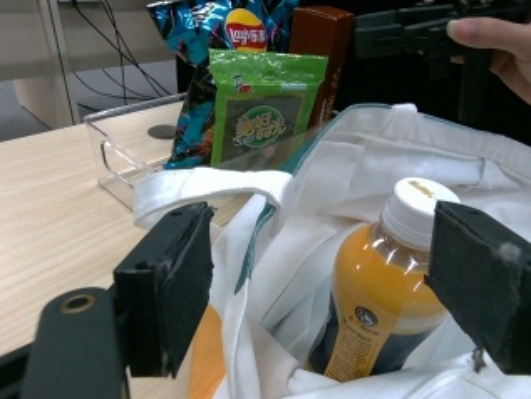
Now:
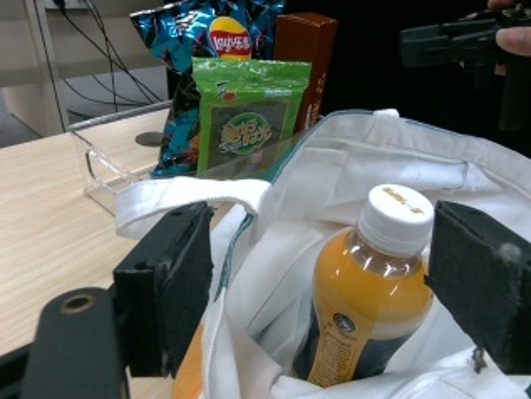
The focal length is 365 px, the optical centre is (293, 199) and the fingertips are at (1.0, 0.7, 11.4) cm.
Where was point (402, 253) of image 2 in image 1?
[426, 247]
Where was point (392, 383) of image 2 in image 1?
[413, 379]
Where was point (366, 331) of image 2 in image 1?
[388, 325]
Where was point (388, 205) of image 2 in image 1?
[414, 198]
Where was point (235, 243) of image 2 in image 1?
[258, 234]
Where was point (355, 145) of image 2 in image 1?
[372, 139]
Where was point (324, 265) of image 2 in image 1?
[345, 258]
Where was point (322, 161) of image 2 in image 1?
[338, 155]
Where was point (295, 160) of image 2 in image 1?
[315, 152]
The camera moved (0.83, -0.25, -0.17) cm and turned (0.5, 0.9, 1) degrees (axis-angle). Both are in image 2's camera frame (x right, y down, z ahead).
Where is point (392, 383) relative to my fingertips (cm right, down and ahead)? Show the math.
Match in image 1: (413, 379)
Lens distortion: small
Without the rotation = (413, 379) rotated by (-0.5, -0.9, -1) degrees = (410, 380)
Shift in x = 410 - 392 = 18 px
Pixels from centre = 410 - 293 = 117 px
Depth = (focal length * move right - pixels from centre * move ahead) / shift = (365 * 0.83 - 117 * (-0.17)) / 18 = (302.95 - (-19.89)) / 18 = 322.84 / 18 = 17.9 cm
Right of the camera = (x - centre x) * depth / focal length = (392 - 293) * 17.9 / 365 = 4.9 cm
Down from the camera = (y - centre y) * depth / focal length = (383 - 199) * 17.9 / 365 = 9.0 cm
From the fingertips = (right, down, depth) - fingertips = (4.9, 9.0, 17.9) - (1.0, 0.7, 11.4) = (3.9, 8.3, 6.5) cm
Between the fingers? no
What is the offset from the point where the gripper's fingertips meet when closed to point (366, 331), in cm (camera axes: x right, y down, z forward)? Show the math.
Match in image 1: (388, 325)
Lens distortion: small
Without the rotation = (388, 325) rotated by (-0.5, -0.9, -1) degrees = (384, 326)
Shift in x = 384 - 366 = 18 px
Pixels from centre = 384 - 293 = 91 px
Depth = (focal length * move right - pixels from centre * move ahead) / shift = (365 * 0.83 - 91 * (-0.17)) / 18 = (302.95 - (-15.47)) / 18 = 318.42 / 18 = 17.7 cm
Right of the camera = (x - centre x) * depth / focal length = (366 - 293) * 17.7 / 365 = 3.5 cm
Down from the camera = (y - centre y) * depth / focal length = (331 - 199) * 17.7 / 365 = 6.4 cm
From the fingertips = (right, down, depth) - fingertips = (3.5, 6.4, 17.7) - (1.0, 0.7, 11.4) = (2.5, 5.7, 6.3) cm
Between the fingers? no
